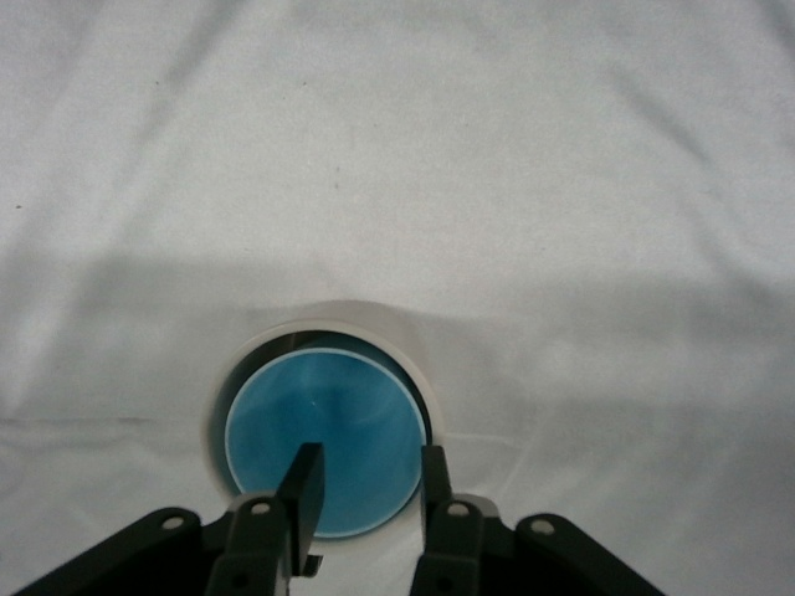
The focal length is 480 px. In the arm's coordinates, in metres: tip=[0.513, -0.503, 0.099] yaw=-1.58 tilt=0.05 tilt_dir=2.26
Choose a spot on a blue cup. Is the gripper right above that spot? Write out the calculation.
Blue cup: at (336, 391)
Going straight down, the gripper lands at: (379, 444)
Error right in the image ≈ -0.020 m
Error up in the image ≈ 0.017 m
Image right, in the arm's axes = (cos(yaw), sin(yaw)) = (cos(-1.58), sin(-1.58)) = (-0.009, -1.000)
Image up, in the arm's axes = (-sin(yaw), cos(yaw)) = (1.000, -0.009)
Move = error right · image right + error up · image up = -0.020 · (-0.009, -1.000) + 0.017 · (1.000, -0.009) = (0.017, 0.020) m
Goal = tip + move = (0.513, -0.503) + (0.017, 0.020) = (0.530, -0.483) m
Distance to move = √(0.017² + 0.020²) = 0.026 m
Lined up (within 0.02 m)? 0.026 ≥ 0.02, so no
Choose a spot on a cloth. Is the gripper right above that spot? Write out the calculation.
Cloth: at (553, 180)
Going straight down, the gripper lands at: (379, 444)
Error right in the image ≈ 0.088 m
Error up in the image ≈ 0.113 m
Image right, in the arm's axes = (cos(yaw), sin(yaw)) = (cos(-1.58), sin(-1.58)) = (-0.009, -1.000)
Image up, in the arm's axes = (-sin(yaw), cos(yaw)) = (1.000, -0.009)
Move = error right · image right + error up · image up = 0.088 · (-0.009, -1.000) + 0.113 · (1.000, -0.009) = (0.112, -0.089) m
Goal = tip + move = (0.513, -0.503) + (0.112, -0.089) = (0.625, -0.592) m
Distance to move = √(0.112² + (-0.089)²) = 0.143 m
Lined up (within 0.02 m)? 0.143 ≥ 0.02, so no
